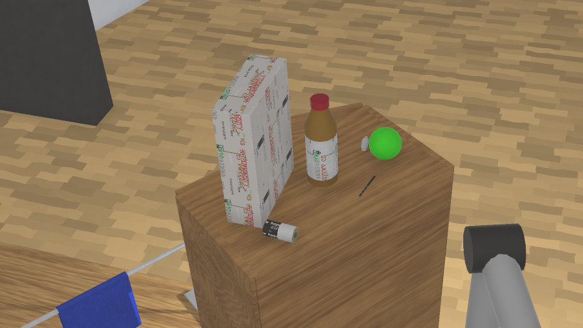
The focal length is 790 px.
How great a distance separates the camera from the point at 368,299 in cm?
139.7

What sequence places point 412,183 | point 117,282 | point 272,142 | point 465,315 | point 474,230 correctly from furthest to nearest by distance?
point 465,315 > point 117,282 > point 474,230 > point 412,183 > point 272,142

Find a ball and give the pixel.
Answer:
[385,143]

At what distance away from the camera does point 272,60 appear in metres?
1.222

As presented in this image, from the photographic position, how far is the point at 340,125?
1455 millimetres

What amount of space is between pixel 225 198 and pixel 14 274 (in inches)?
45.60

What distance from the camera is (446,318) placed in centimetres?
286.6

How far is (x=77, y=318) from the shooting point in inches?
68.72

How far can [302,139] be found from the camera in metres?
1.428

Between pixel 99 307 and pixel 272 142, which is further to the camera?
pixel 99 307

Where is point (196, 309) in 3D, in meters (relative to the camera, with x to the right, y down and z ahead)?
(-0.245, 0.373, 2.022)

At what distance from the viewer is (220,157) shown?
46.67 inches

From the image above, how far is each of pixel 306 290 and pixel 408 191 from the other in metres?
0.236

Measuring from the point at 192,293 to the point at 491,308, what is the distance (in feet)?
2.798

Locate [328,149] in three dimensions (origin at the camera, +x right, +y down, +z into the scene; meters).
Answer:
(0.061, -0.024, 1.276)

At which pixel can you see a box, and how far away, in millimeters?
[254,139], 1150 millimeters

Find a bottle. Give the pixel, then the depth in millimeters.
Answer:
[321, 142], 1264 millimeters

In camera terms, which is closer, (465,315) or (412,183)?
(412,183)

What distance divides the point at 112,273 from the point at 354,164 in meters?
1.026

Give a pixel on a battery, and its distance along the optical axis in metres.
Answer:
(280, 231), 1.217 metres

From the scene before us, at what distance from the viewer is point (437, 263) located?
1.480 metres
